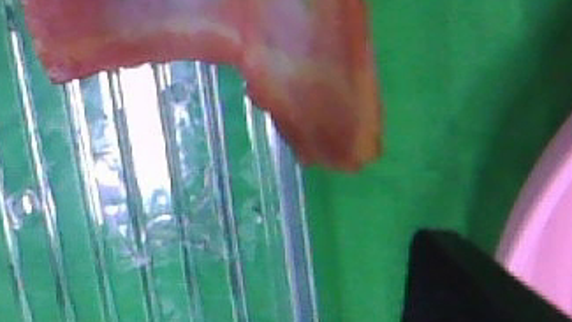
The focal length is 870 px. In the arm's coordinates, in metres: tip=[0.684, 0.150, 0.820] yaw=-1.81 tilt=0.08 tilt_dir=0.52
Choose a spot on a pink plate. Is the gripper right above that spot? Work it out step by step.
Pink plate: at (553, 252)
Where the gripper would land: (187, 92)
Gap right in the image ≈ 0.085 m
Gap up in the image ≈ -0.031 m
Image right, in the arm's axes = (cos(yaw), sin(yaw)) = (cos(-1.81), sin(-1.81)) = (-0.237, -0.972)
Image up, in the arm's axes = (-sin(yaw), cos(yaw)) = (0.972, -0.237)
Move = gap right × image right + gap up × image up = 0.085 × (-0.237, -0.972) + (-0.031) × (0.972, -0.237) = (-0.050, -0.075) m
Goal = tip + move = (0.684, 0.150) + (-0.050, -0.075) = (0.634, 0.075) m
Length of the move = √((-0.050)² + (-0.075)²) = 0.090 m
Lined up (within 0.02 m)? 0.090 ≥ 0.02, so no
